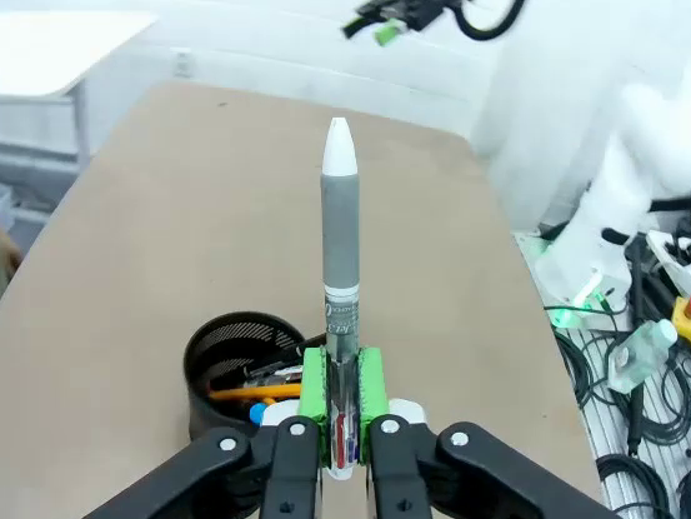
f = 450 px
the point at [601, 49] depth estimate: 151.7 centimetres
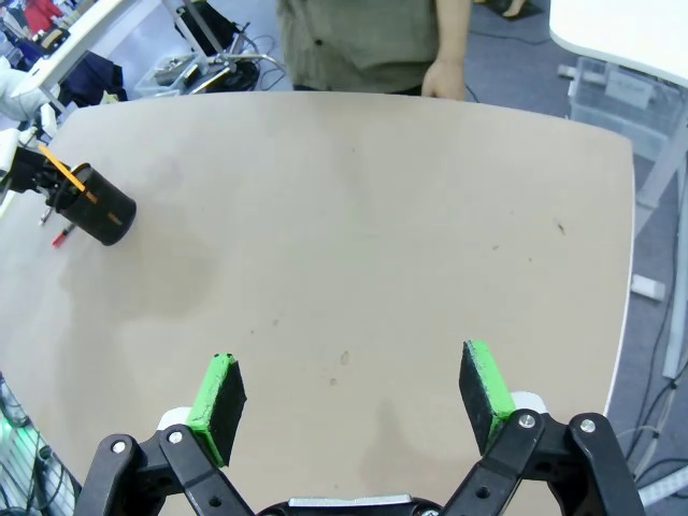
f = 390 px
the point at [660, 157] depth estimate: 56.8 centimetres
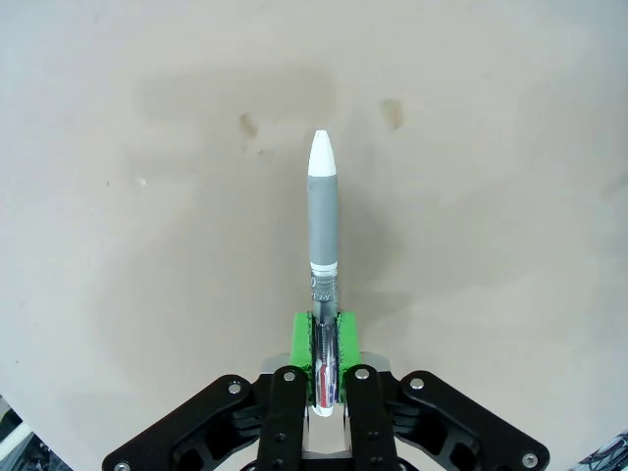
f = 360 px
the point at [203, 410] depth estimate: 9.5 centimetres
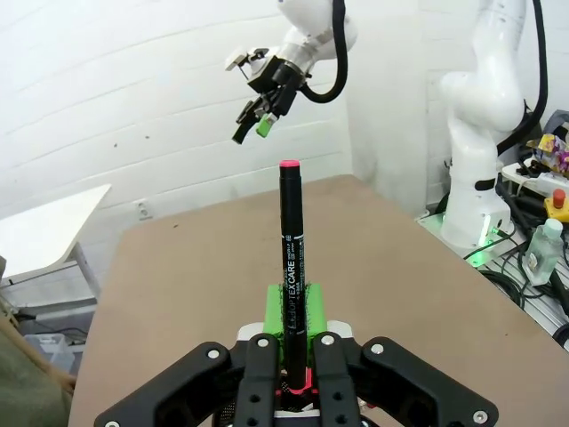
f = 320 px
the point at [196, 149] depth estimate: 160.9 centimetres
